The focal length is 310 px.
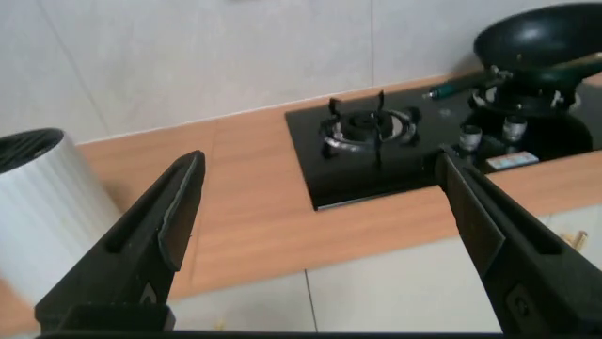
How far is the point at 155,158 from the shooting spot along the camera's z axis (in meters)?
0.749

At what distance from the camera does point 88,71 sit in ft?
2.586

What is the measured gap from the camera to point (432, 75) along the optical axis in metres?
0.986

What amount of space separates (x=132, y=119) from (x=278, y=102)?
425mm

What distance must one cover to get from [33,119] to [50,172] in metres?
0.610

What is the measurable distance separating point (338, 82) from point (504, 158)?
51.8 cm

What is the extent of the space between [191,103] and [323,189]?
541mm

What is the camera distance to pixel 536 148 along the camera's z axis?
22.49 inches

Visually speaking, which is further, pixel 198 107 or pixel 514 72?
pixel 198 107

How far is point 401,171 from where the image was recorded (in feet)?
1.851

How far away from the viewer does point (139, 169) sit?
2.368ft

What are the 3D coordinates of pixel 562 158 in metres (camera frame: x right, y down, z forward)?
(0.464, -0.018, 0.540)

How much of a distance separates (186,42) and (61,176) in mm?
513

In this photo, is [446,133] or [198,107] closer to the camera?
[446,133]

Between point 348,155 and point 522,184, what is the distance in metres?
0.299

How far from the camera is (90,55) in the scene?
768 mm

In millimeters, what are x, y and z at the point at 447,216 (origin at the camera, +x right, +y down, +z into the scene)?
(226, 73, 472)

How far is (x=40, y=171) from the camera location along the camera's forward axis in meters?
0.383

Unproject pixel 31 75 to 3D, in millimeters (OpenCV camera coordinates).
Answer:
(-680, -235, 770)

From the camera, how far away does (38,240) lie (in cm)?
38.6
